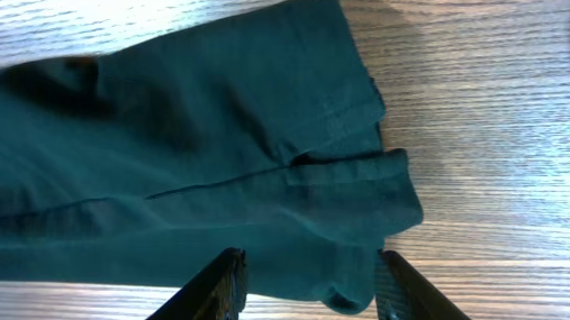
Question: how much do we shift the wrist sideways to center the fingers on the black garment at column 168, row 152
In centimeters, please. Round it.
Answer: 7 left

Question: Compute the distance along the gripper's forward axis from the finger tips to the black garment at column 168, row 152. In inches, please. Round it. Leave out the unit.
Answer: 3

